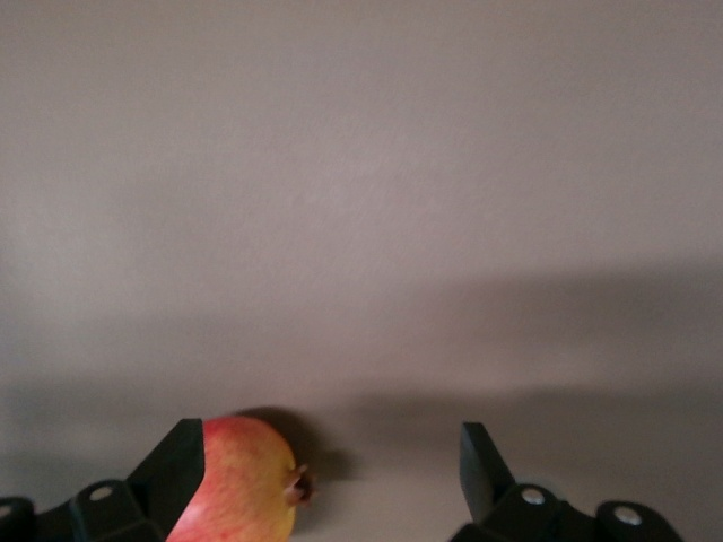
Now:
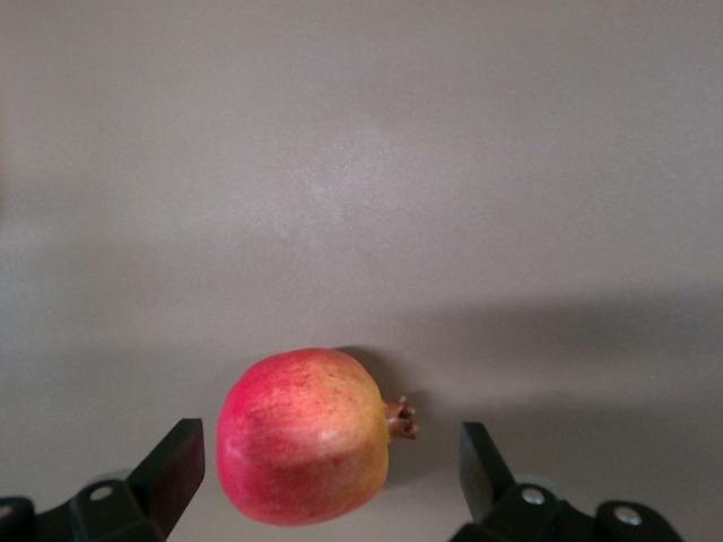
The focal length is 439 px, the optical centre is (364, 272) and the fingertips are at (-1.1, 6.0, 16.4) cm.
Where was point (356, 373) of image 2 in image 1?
[256, 447]
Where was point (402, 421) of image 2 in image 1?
[298, 491]
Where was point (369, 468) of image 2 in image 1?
[260, 538]
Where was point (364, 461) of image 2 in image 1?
[253, 533]
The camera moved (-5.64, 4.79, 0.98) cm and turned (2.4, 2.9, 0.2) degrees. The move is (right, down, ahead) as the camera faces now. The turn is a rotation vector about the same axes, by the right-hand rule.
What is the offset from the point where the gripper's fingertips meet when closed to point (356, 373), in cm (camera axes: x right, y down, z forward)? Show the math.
In image 1: (256, 447)
Lens distortion: small
With the camera's turn undone = (256, 447) rotated by (-2.4, -2.9, -0.2) degrees = (231, 472)
Disparity in x = 231 - 356 = -125 px
Pixels from centre = 231 - 364 = -133 px
Depth = (focal length · move right - pixels from centre · move ahead) / disparity = (439 · (-5.64) - (-133) · 0.98) / (-125) = (-2475.96 - (-130.34)) / (-125) = -2345.62 / (-125) = 18.8 cm
Right of the camera = (x - centre x) · depth / focal length = (356 - 364) · 18.8 / 439 = -0.3 cm
Down from the camera = (y - centre y) · depth / focal length = (373 - 272) · 18.8 / 439 = 4.3 cm
Offset = (right, down, depth) - fingertips = (-0.3, 4.3, 18.8) - (-1.1, 6.0, 16.4) = (0.8, -1.7, 2.4) cm
Between the fingers? no
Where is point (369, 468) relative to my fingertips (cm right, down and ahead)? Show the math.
In image 1: (260, 538)
Lens distortion: small
With the camera's turn undone = (260, 538) rotated by (-2.4, -2.9, -0.2) degrees = (234, 568)
Disparity in x = 234 - 369 = -135 px
Pixels from centre = 234 - 364 = -130 px
Depth = (focal length · move right - pixels from centre · move ahead) / disparity = (439 · (-5.64) - (-130) · 0.98) / (-135) = (-2475.96 - (-127.4)) / (-135) = -2348.56 / (-135) = 17.4 cm
Right of the camera = (x - centre x) · depth / focal length = (369 - 364) · 17.4 / 439 = 0.2 cm
Down from the camera = (y - centre y) · depth / focal length = (468 - 272) · 17.4 / 439 = 7.8 cm
Offset = (right, down, depth) - fingertips = (0.2, 7.8, 17.4) - (-1.1, 6.0, 16.4) = (1.3, 1.8, 1.0) cm
Between the fingers? no
